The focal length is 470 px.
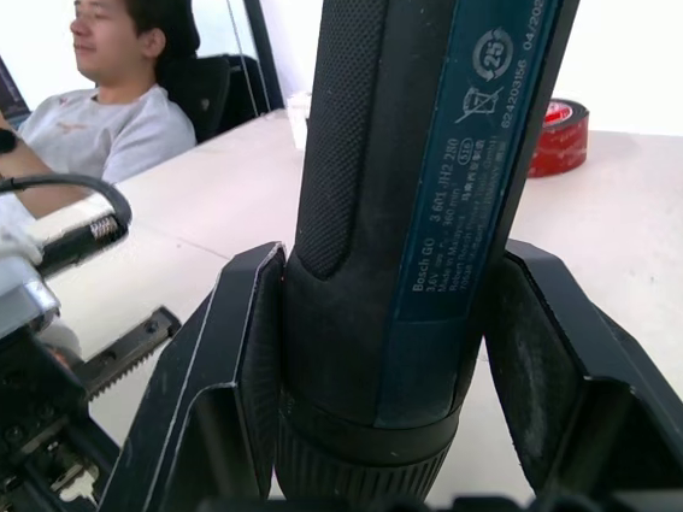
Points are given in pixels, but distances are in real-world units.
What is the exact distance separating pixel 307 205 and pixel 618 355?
0.156 feet

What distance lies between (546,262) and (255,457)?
0.053 m

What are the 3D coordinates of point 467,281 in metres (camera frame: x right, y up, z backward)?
(0.019, -0.004, -0.072)

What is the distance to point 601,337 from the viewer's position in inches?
2.50

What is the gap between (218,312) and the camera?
2.66 inches

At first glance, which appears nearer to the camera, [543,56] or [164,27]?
[543,56]

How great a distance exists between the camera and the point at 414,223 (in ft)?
0.214

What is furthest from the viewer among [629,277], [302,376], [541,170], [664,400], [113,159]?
[113,159]

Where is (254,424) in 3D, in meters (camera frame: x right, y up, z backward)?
(-0.012, -0.023, -0.065)

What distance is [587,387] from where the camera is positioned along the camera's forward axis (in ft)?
0.194

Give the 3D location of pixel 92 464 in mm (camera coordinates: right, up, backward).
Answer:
(-76, -64, -143)

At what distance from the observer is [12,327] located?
0.119 meters

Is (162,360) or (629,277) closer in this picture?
(162,360)

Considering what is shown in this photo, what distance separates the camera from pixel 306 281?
0.077 m

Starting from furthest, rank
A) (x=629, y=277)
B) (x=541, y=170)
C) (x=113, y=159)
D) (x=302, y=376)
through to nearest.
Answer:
(x=113, y=159), (x=541, y=170), (x=629, y=277), (x=302, y=376)

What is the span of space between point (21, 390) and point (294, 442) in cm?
9.9

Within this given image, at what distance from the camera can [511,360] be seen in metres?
0.075

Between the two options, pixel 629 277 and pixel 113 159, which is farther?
pixel 113 159

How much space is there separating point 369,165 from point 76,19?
0.987 m

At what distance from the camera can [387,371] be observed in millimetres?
76

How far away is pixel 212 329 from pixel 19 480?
121mm

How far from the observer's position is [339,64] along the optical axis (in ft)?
0.206
